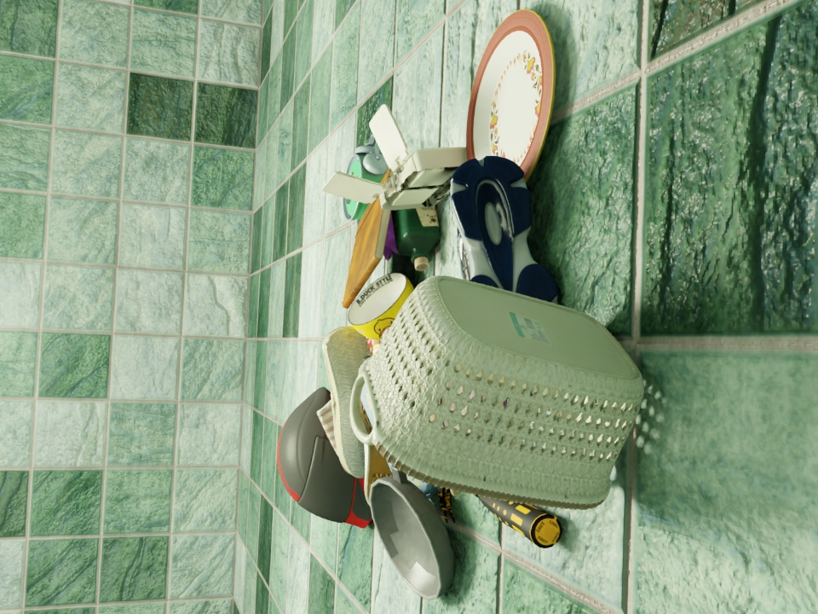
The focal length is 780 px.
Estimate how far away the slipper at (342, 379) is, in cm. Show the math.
Edges: (348, 326), (348, 473)
Real size across the view ≈ 24.7 cm
Apparent size = 473 - 326 = 147 px
Distance from the camera = focal length * real size / apparent size = 780 * 24.7 / 147 = 131.1 cm
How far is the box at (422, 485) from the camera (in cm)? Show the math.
Edges: (360, 395), (434, 499)
Real size across the view ≈ 19.3 cm
Apparent size = sqrt((434 - 360)^2 + (499 - 395)^2) = 128 px
Distance from the camera = focal length * real size / apparent size = 780 * 19.3 / 128 = 117.6 cm
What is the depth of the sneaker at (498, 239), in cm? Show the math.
Edges: (488, 156), (531, 297)
Real size across the view ≈ 16.9 cm
Apparent size = sqrt((531 - 488)^2 + (297 - 156)^2) = 147 px
Distance from the camera = focal length * real size / apparent size = 780 * 16.9 / 147 = 89.7 cm
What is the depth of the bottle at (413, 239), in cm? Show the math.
Edges: (421, 206), (421, 272)
Real size across the view ≈ 10.0 cm
Apparent size = 272 - 206 = 66 px
Distance from the camera = focal length * real size / apparent size = 780 * 10.0 / 66 = 118.2 cm
